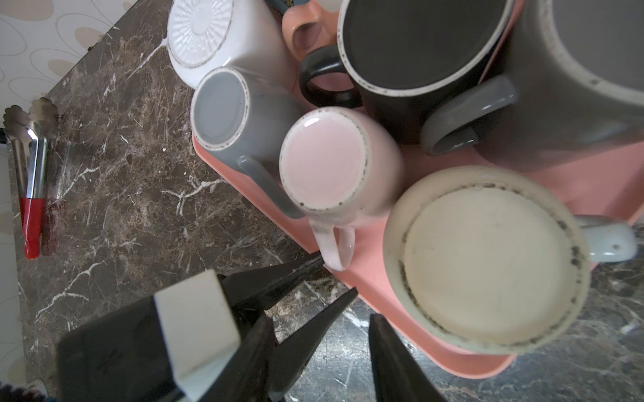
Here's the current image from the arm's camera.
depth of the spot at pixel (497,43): 3.9 inches.
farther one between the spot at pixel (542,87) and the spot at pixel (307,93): The spot at pixel (307,93).
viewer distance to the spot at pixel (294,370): 5.1 inches.
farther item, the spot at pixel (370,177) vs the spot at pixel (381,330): The spot at pixel (370,177).
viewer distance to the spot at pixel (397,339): 3.1 inches.
